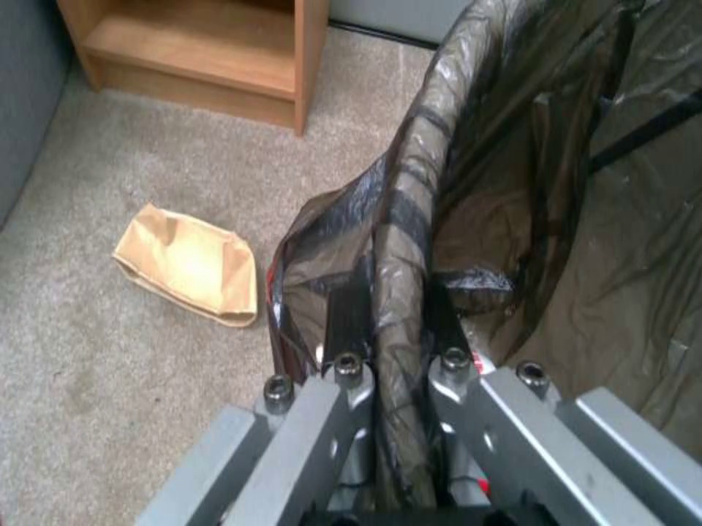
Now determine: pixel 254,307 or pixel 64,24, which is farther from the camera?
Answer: Pixel 64,24.
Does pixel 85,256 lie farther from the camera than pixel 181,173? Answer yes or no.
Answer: No.
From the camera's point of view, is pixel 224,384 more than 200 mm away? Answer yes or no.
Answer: Yes.
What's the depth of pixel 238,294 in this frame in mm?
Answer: About 453 mm.
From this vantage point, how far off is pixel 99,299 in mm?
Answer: About 471 mm.
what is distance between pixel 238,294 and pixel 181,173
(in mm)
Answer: About 233 mm.
